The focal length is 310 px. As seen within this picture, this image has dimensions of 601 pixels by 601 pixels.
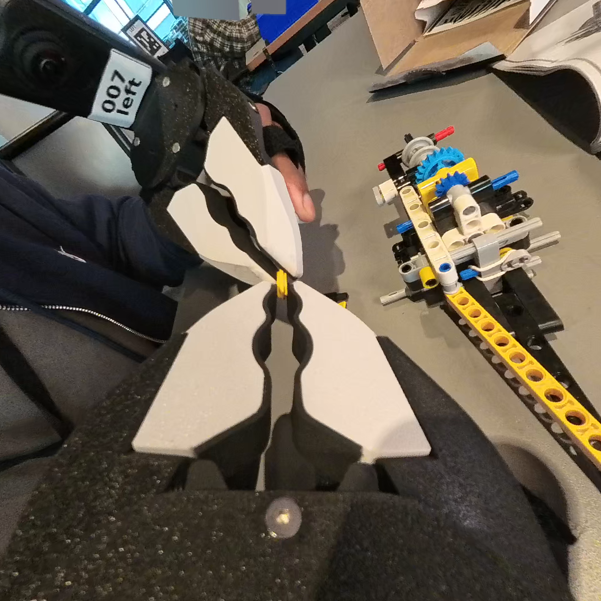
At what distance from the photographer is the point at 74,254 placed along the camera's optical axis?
0.303m

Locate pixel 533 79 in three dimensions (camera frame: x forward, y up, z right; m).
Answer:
(0.236, 0.160, 0.167)

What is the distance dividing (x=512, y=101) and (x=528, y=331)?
0.199m

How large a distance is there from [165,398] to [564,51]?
0.284m

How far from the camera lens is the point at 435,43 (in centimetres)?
34.7

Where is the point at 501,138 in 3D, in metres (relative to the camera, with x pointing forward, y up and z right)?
(0.220, 0.109, 0.136)

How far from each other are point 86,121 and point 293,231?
0.770 metres

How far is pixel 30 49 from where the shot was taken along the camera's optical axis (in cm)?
12.5

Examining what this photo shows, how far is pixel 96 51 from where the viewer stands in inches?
5.74

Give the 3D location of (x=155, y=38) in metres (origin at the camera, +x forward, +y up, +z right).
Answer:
(2.226, 1.919, -1.081)

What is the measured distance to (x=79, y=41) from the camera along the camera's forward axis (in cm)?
13.8

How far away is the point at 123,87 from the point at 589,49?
256 millimetres

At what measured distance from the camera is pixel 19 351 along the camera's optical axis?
210mm

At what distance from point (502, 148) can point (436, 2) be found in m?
0.251

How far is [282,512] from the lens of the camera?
51 millimetres

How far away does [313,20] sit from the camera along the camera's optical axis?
1448mm

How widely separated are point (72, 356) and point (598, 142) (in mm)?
379

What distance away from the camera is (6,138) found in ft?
6.547
